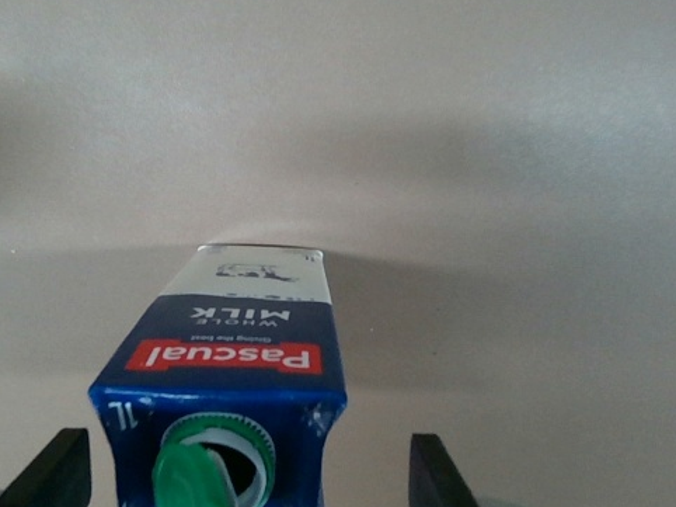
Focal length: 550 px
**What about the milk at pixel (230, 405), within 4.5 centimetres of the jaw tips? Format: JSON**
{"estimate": true}

